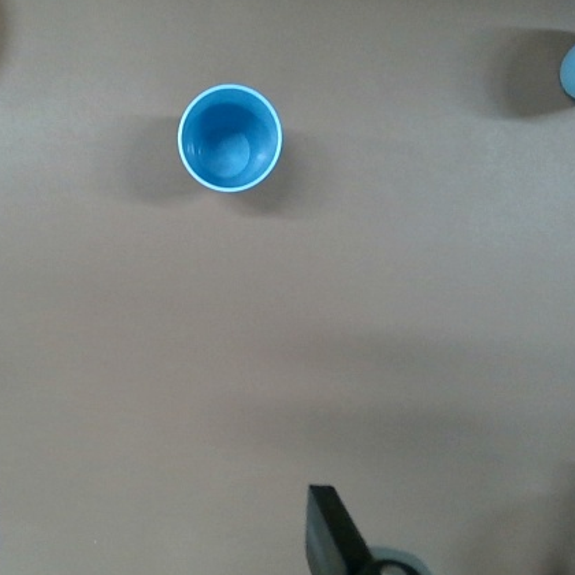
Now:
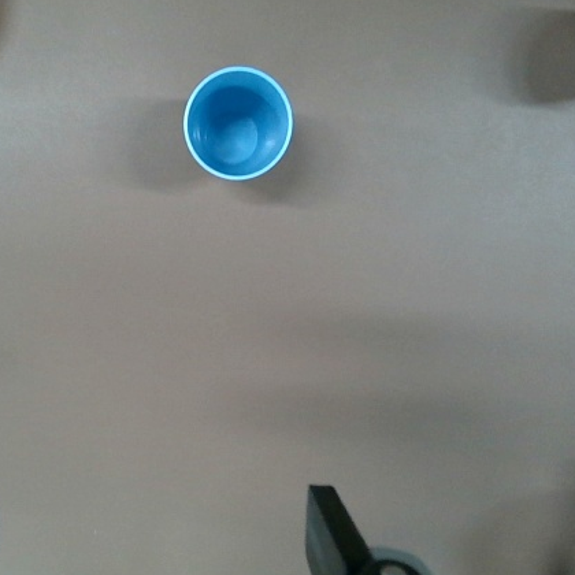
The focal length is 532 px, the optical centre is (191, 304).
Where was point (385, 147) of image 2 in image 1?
[372, 160]
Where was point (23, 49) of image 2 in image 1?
[24, 71]
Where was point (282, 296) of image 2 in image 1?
[276, 305]
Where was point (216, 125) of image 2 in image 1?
[210, 140]
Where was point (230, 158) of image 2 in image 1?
[224, 171]
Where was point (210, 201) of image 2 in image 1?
[204, 214]
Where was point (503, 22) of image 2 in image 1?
[481, 41]
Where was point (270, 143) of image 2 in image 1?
[261, 156]
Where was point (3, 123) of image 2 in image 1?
[4, 141]
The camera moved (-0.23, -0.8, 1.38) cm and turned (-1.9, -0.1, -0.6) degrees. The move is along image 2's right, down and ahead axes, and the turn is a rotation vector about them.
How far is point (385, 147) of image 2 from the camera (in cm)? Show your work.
Same point in image 1: (372, 160)
Lens distortion: small
With the camera's turn undone = (372, 160) rotated by (1.9, 0.1, 0.6) degrees = (376, 143)
Parallax in x = 376 - 385 = -9 px, too small to triangulate
Estimated depth ≈ 48.2 cm
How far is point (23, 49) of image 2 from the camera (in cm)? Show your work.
Same point in image 1: (24, 71)
Lens distortion: small
With the camera's turn undone = (24, 71) rotated by (1.9, 0.1, 0.6) degrees = (25, 48)
Parallax in x = 25 - 23 = 2 px, too small to triangulate
Estimated depth ≈ 47.1 cm
